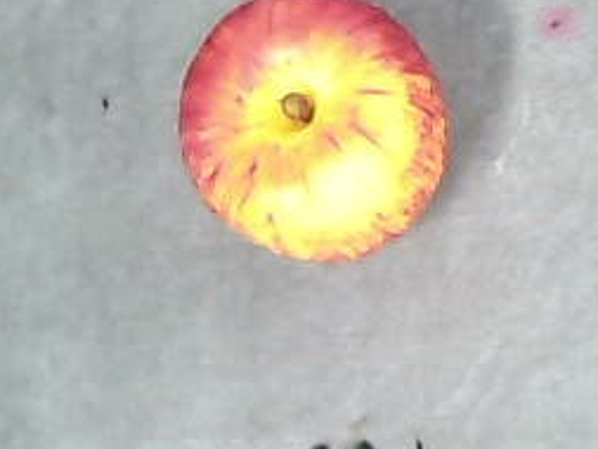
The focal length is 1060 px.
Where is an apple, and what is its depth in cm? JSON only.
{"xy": [315, 121], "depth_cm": 27.6}
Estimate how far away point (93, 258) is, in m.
0.374
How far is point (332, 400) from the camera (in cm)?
33.5
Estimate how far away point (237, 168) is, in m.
0.280
